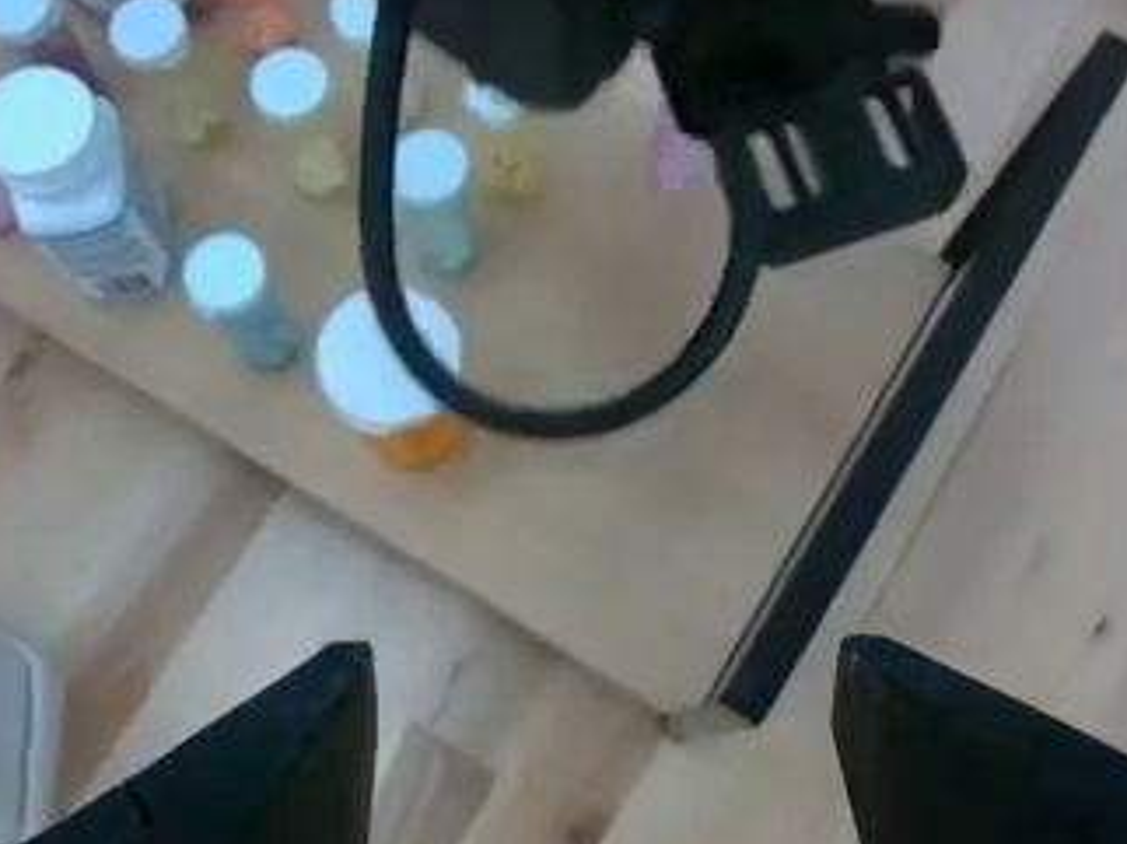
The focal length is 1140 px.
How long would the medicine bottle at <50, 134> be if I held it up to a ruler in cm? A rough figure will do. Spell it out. Nine centimetres.
